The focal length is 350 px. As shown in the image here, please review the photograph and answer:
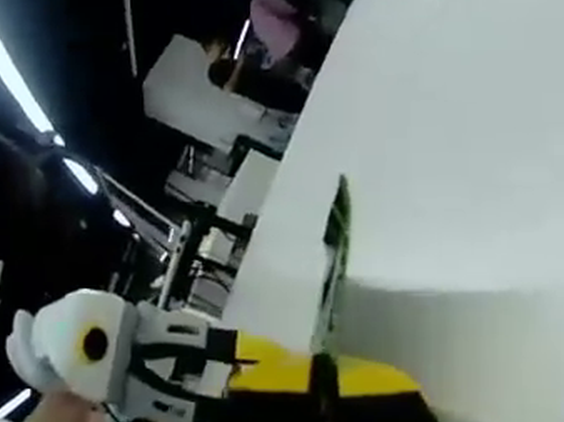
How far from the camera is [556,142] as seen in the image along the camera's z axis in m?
0.098

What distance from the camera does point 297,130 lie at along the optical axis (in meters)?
0.714

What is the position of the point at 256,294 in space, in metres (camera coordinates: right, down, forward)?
(-0.036, 0.112, 0.463)

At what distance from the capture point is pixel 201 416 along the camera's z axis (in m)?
0.201

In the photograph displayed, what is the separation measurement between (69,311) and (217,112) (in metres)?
4.528

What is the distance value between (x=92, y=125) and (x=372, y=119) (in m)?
4.453

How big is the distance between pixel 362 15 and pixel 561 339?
687 mm

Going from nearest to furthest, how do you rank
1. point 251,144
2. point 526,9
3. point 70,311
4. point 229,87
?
point 526,9 → point 70,311 → point 229,87 → point 251,144

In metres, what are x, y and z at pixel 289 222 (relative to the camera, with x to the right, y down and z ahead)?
(0.009, 0.015, 0.449)

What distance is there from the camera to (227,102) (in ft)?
14.542

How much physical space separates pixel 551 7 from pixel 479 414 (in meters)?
0.185

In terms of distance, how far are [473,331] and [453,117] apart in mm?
122

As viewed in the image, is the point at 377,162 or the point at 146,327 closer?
the point at 146,327

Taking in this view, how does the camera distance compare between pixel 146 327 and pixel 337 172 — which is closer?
pixel 146 327

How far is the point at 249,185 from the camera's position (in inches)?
83.44

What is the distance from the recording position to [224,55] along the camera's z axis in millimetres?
3028

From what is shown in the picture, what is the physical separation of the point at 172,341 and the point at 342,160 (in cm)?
23.0

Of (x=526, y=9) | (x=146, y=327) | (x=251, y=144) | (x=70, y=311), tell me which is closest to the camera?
(x=526, y=9)

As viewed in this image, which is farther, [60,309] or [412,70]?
[412,70]

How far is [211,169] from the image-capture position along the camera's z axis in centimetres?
495.5

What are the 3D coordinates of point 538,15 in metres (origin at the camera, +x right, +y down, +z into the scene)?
(0.127, -0.101, 0.122)

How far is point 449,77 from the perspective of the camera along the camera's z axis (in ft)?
0.646

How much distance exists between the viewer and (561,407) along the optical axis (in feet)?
0.201
